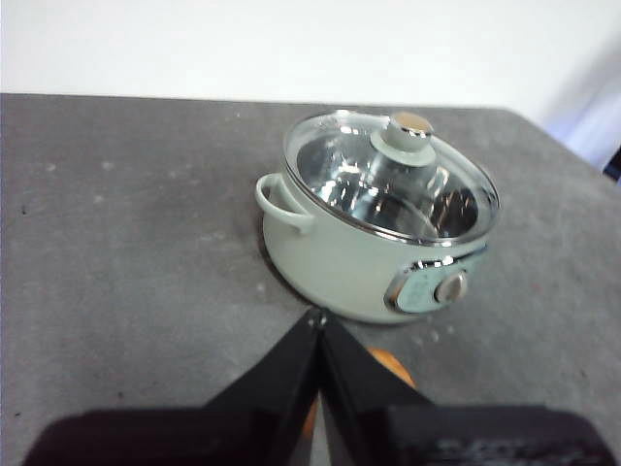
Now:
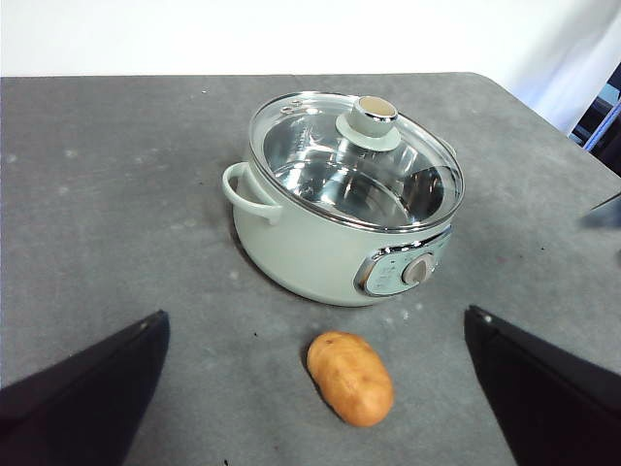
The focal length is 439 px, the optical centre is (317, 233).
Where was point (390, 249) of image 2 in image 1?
[423, 264]
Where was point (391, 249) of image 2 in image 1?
[424, 263]
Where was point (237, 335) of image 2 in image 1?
[262, 347]
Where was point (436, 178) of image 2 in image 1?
[468, 199]
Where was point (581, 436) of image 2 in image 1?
on the gripper
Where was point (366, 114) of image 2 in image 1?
[401, 128]
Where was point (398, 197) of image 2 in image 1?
[428, 218]
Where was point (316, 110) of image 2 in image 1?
[350, 128]
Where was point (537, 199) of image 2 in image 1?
[571, 230]
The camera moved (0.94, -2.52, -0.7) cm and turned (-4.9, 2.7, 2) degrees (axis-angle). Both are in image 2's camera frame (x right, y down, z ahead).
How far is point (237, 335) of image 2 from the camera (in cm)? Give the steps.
Match in image 1: (262, 347)
Lens distortion: small
Corrected for the turn = (262, 347) rotated by (4.9, -2.7, -2) degrees = (245, 311)
Shift in y = 311 - 335 = -24 px
Pixels from centre = 311 - 233 = 78 px
Depth = (focal length × move down - pixels from centre × move ahead) / shift = (439 × (-2.52) - 78 × (-0.7)) / (-24) = (-1106.28 - (-54.6)) / (-24) = -1051.68 / (-24) = 43.8 cm
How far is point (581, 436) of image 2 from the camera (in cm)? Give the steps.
Match in image 1: it moves with the camera, so can't triangulate
Estimated depth ≈ 8.5 cm
